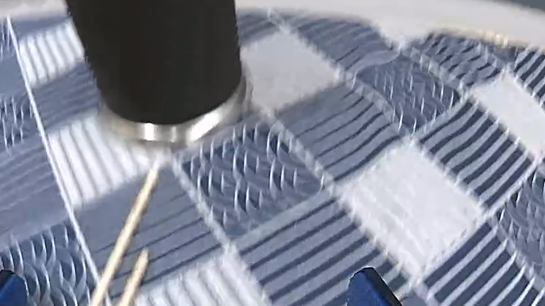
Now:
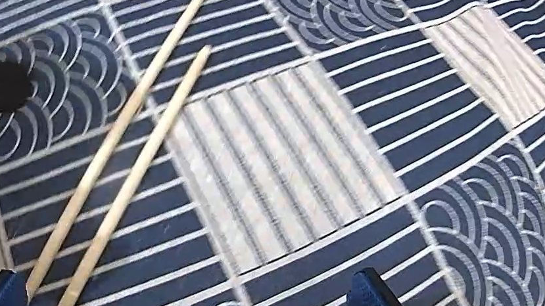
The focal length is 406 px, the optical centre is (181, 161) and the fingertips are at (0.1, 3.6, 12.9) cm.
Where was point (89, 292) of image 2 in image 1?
out of view
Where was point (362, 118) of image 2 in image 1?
[270, 299]
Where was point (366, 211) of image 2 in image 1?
out of view
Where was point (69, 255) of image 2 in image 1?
out of view
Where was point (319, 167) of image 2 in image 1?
out of view
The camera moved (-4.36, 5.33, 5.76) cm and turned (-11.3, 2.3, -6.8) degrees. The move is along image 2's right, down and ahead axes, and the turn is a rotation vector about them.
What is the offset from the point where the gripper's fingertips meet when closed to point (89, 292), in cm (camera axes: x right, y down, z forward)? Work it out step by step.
Same point in image 1: out of view, so can't triangulate
Depth ≈ 13.2 cm
Right of the camera ≈ -3.2 cm
Down from the camera ≈ 4.5 cm
From the fingertips = (right, down, depth) − fingertips = (-3.2, 4.5, 13.2) − (0.1, 3.6, 12.9) = (-3.3, 0.9, 0.3) cm
Between the fingers? maybe
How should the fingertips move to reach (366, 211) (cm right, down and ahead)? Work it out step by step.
Same point in image 1: out of view, so can't triangulate
Depth ≈ 13.9 cm
Right of the camera ≈ 6.9 cm
Down from the camera ≈ 1.9 cm
From the fingertips = (right, down, depth) − fingertips = (6.9, 1.9, 13.9) − (0.1, 3.6, 12.9) = (6.8, -1.7, 1.0) cm
Between the fingers? no
